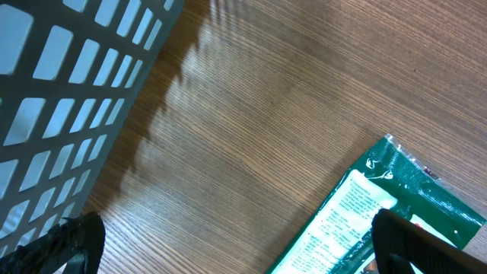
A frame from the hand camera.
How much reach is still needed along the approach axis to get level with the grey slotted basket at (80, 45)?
0.077 metres
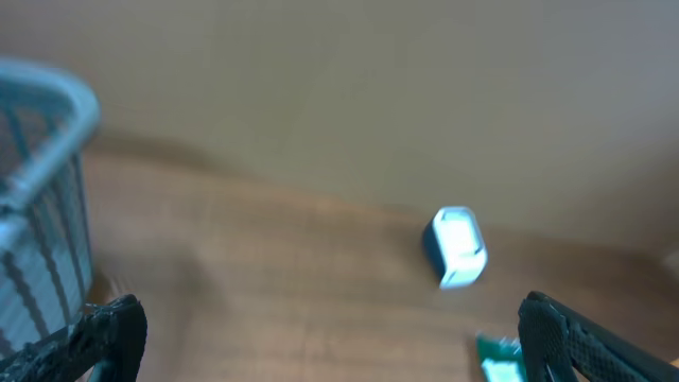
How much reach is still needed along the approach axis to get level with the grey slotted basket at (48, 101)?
0.223 metres
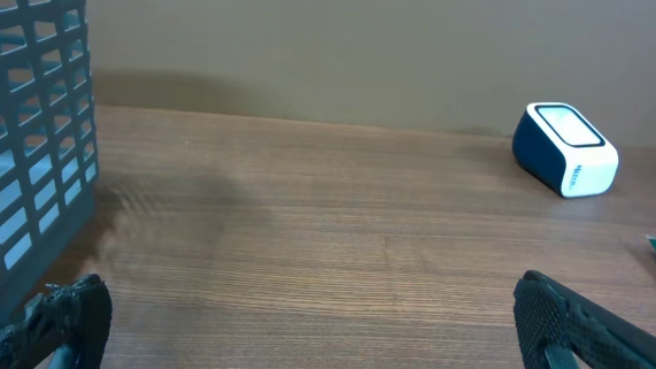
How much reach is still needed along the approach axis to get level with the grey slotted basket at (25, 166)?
0.154 metres
